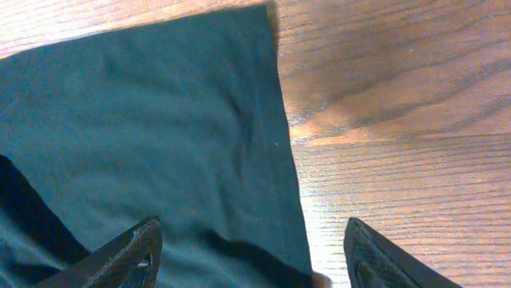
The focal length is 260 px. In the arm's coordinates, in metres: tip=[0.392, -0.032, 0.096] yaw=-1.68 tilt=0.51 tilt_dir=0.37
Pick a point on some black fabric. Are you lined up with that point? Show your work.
Black fabric: at (144, 132)
Going straight down, the gripper lands at: (289, 191)
Gap right in the picture ~ -0.129 m
Gap up in the picture ~ 0.047 m
Picture right, in the arm's axes = (cos(yaw), sin(yaw)) = (cos(-1.68), sin(-1.68)) = (-0.109, -0.994)
Picture up, in the arm's axes = (-sin(yaw), cos(yaw)) = (0.994, -0.109)
Move = gap right * picture right + gap up * picture up = -0.129 * (-0.109, -0.994) + 0.047 * (0.994, -0.109) = (0.061, 0.123) m
Goal = tip + move = (0.392, -0.032) + (0.061, 0.123) = (0.453, 0.091) m
Length of the move = sqrt(0.061**2 + 0.123**2) = 0.137 m
Lined up (within 0.02 m)? 0.137 >= 0.02, so no
